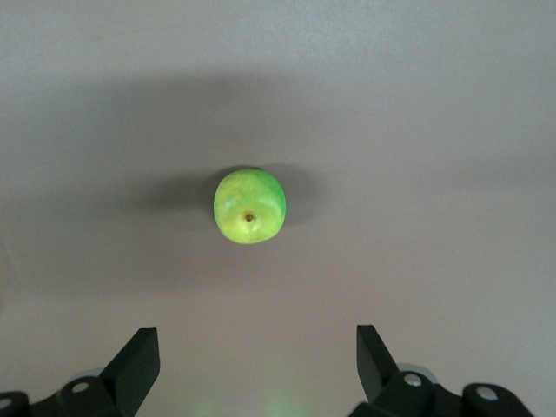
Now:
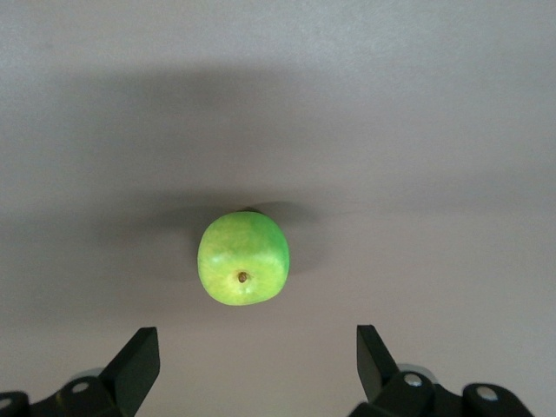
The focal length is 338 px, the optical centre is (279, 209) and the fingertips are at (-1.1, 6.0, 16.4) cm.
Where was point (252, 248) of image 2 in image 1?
[257, 193]
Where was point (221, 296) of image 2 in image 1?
[232, 234]
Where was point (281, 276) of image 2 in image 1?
[279, 217]
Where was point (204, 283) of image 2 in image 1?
[219, 223]
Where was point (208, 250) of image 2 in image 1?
[223, 195]
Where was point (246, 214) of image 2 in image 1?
[251, 170]
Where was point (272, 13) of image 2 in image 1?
[272, 11]
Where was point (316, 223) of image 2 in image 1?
[309, 180]
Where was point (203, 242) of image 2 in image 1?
[219, 190]
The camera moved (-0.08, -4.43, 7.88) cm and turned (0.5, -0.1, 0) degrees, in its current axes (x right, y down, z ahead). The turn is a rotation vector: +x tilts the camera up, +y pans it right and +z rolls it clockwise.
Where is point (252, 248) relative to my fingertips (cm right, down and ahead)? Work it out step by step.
Match in image 1: (257, 193)
Lens distortion: small
Corrected for the turn = (257, 193) rotated by (-0.5, 0.1, 0) degrees = (258, 196)
Disparity in y = 196 − 248 = -52 px
Pixels from centre = 196 − 209 = -13 px
Depth = (focal length × move down − pixels from centre × move ahead) / disparity = (338 × (-4.43) − (-13) × 7.88) / (-52) = (-1497.34 − (-102.44)) / (-52) = -1394.9 / (-52) = 26.8 cm
Right of the camera = (x − centre x) × depth / focal length = (252 − 279) × 26.8 / 338 = -2.1 cm
Down from the camera = (y − centre y) × depth / focal length = (248 − 209) × 26.8 / 338 = 3.1 cm
Offset = (right, down, depth) − fingertips = (-2.1, 3.1, 26.8) − (-1.1, 6.0, 16.4) = (-1.0, -2.9, 10.4) cm
Between the fingers? no
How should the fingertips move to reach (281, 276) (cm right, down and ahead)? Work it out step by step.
Match in image 1: (279, 217)
Lens distortion: small
Corrected for the turn = (279, 217) rotated by (-0.5, 0.1, 0) degrees = (280, 220)
Disparity in y = 220 − 276 = -56 px
Pixels from centre = 220 − 209 = 11 px
Depth = (focal length × move down − pixels from centre × move ahead) / disparity = (338 × (-4.43) − 11 × 7.88) / (-56) = (-1497.34 − 86.68) / (-56) = -1584.02 / (-56) = 28.3 cm
Right of the camera = (x − centre x) × depth / focal length = (281 − 279) × 28.3 / 338 = 0.2 cm
Down from the camera = (y − centre y) × depth / focal length = (276 − 209) × 28.3 / 338 = 5.6 cm
Offset = (right, down, depth) − fingertips = (0.2, 5.6, 28.3) − (-1.1, 6.0, 16.4) = (1.3, -0.4, 11.9) cm
Between the fingers? no
